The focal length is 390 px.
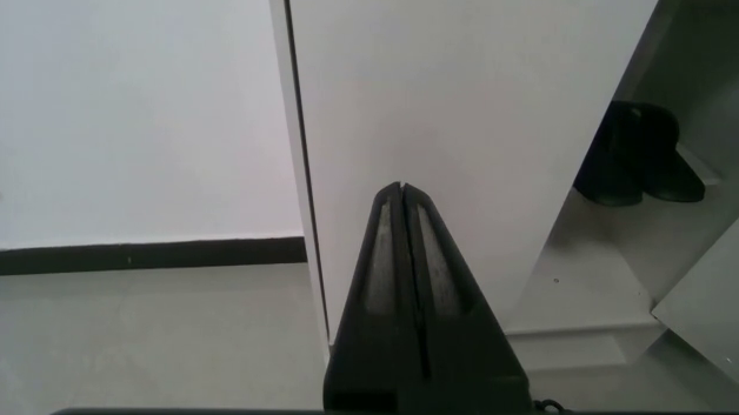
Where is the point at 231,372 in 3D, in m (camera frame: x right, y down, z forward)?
(-0.223, 0.266, 0.615)

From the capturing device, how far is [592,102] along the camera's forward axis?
285mm

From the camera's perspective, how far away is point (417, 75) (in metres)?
0.253

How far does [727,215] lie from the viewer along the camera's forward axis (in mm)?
437

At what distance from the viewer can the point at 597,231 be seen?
2.134ft

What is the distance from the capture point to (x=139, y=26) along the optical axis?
47.8 cm

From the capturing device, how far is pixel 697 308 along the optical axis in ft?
1.563

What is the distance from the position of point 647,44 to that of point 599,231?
29.2 centimetres

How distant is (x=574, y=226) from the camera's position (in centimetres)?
65.6

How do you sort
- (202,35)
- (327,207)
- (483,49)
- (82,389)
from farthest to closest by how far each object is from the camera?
(82,389), (202,35), (327,207), (483,49)

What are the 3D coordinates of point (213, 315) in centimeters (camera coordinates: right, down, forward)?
(-27.9, 19.4, 68.4)

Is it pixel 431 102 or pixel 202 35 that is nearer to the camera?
pixel 431 102

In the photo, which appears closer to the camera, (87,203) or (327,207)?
(327,207)

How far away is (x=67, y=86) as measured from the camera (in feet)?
1.705

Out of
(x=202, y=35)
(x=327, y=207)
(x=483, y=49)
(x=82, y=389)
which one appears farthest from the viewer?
(x=82, y=389)

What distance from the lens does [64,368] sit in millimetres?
619

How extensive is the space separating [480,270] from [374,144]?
0.205m

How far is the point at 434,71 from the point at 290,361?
0.537 meters

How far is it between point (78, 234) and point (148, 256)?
121 millimetres

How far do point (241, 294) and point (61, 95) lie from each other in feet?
1.348

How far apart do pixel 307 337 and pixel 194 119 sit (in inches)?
15.56

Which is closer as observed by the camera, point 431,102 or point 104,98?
point 431,102

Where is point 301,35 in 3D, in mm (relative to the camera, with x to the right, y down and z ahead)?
(-39, -98, 221)
